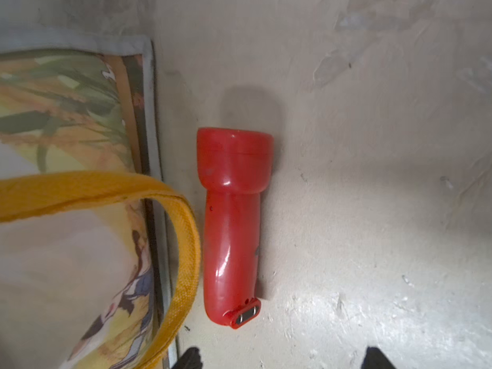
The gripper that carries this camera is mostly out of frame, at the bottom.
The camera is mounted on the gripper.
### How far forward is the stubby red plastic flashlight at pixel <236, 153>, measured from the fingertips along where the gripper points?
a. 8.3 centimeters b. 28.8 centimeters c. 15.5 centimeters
a

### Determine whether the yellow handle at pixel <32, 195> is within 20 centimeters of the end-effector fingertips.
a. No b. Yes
b

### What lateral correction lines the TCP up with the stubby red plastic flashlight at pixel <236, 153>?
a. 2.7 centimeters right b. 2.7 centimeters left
b

